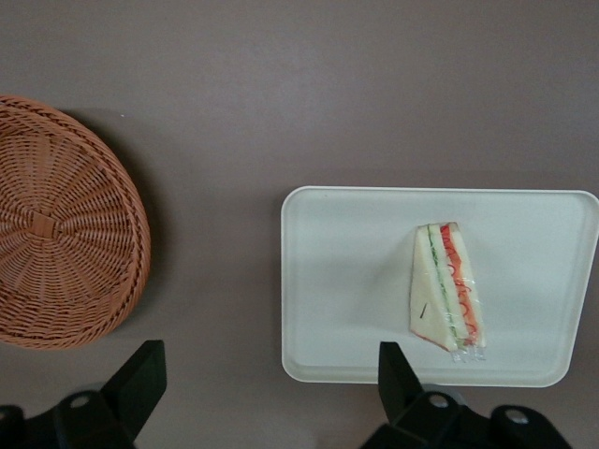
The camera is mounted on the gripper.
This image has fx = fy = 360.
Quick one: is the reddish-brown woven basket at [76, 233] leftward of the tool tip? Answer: yes
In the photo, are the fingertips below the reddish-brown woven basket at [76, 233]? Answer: yes
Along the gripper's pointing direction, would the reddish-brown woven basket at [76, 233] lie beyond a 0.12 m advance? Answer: yes
